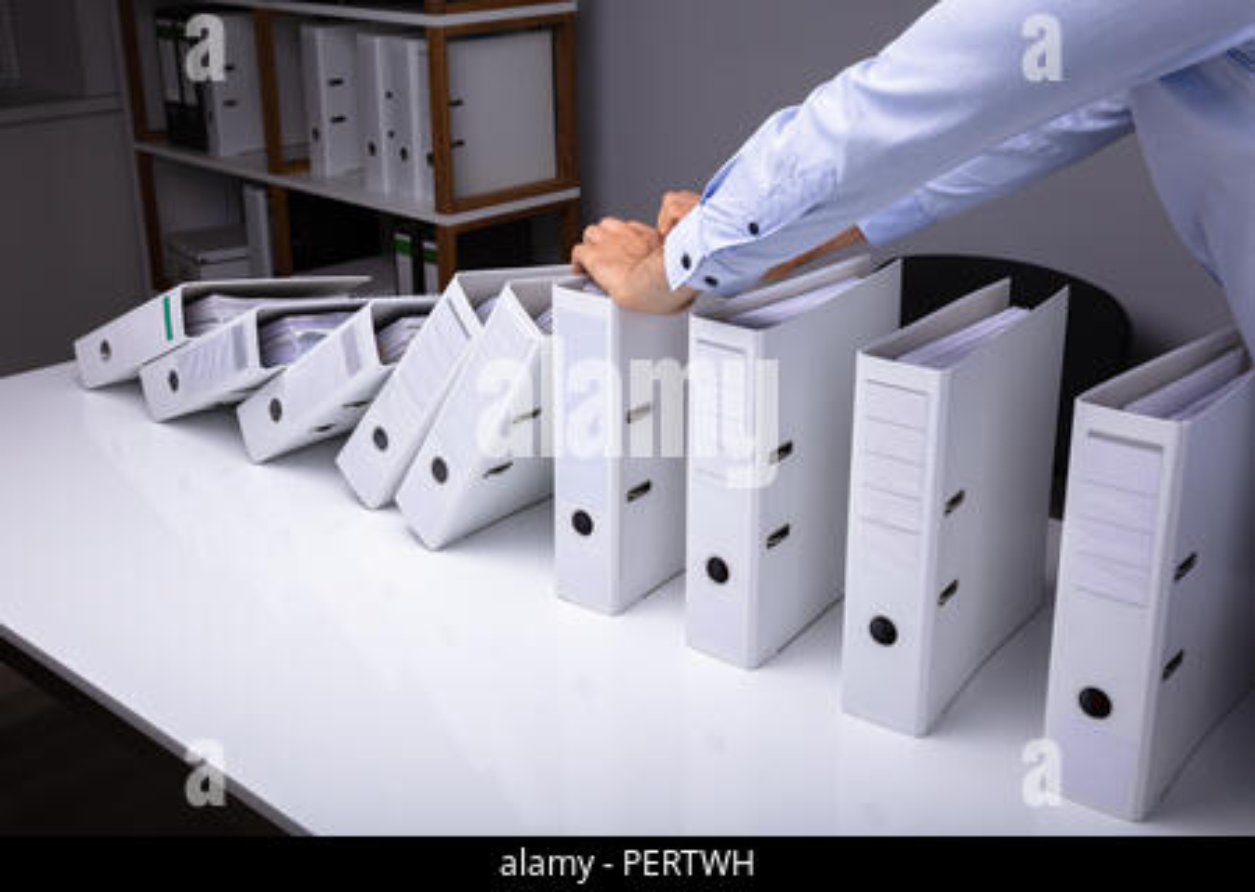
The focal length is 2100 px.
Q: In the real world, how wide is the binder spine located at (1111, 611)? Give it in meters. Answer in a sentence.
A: A gripper closing on the binder spine located at (1111, 611) needs an opening of about 0.09 m.
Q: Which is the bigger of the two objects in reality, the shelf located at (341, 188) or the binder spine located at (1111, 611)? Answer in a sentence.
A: When sizing up the shelf located at (341, 188) and the binder spine located at (1111, 611), the larger one is the shelf.
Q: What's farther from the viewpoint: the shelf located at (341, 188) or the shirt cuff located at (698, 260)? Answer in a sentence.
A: Out of the shelf located at (341, 188) and the shirt cuff located at (698, 260), the one further from the camera is the shelf.
